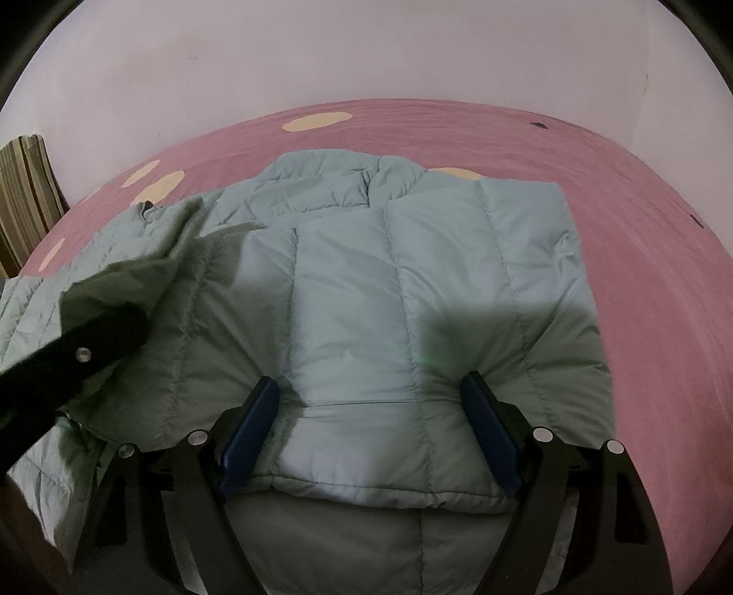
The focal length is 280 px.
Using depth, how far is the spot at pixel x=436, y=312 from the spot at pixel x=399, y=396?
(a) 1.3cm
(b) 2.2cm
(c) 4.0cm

c

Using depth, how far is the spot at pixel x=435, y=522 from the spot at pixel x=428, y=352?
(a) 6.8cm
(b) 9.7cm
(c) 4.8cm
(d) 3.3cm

a

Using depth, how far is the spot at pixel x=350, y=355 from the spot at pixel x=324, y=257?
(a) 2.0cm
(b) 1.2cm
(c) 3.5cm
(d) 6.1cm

d

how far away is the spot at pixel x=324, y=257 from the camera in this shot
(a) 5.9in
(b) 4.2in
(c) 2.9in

a

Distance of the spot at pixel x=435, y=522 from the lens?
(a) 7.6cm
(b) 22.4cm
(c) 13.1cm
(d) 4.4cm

a

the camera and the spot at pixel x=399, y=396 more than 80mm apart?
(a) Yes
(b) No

a

